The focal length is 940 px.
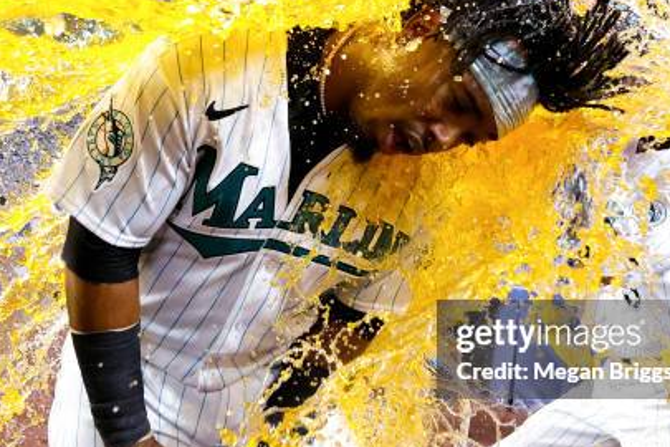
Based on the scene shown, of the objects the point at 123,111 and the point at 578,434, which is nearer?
the point at 123,111

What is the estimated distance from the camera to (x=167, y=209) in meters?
1.75

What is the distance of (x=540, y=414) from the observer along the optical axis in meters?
3.24

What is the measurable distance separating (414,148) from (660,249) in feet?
4.56

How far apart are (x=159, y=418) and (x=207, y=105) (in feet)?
2.33

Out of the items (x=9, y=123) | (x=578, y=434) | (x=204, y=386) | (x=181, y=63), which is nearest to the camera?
(x=181, y=63)

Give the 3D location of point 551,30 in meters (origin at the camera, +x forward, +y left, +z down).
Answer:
(1.71, -0.39, -0.35)

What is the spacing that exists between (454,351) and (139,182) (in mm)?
1196

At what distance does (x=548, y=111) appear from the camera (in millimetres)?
1860

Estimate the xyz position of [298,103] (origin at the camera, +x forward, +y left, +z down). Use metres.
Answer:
(1.76, 0.07, -0.22)

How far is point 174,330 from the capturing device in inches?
77.7

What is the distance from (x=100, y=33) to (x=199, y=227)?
563 mm

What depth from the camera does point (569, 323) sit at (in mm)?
3333

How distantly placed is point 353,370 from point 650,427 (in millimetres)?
1232

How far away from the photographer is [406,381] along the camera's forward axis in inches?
91.0

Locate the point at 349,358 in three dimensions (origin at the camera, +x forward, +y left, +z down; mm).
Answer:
(2175, -35, 314)

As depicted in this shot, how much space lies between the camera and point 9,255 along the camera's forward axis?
9.24ft

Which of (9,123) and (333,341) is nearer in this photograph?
(333,341)

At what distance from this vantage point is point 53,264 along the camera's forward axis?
246cm

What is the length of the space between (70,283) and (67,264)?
4 centimetres

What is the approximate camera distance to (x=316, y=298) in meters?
2.07

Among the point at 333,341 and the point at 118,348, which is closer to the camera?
the point at 118,348

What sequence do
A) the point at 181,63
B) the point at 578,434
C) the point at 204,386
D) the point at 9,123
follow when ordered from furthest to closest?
the point at 578,434 → the point at 9,123 → the point at 204,386 → the point at 181,63
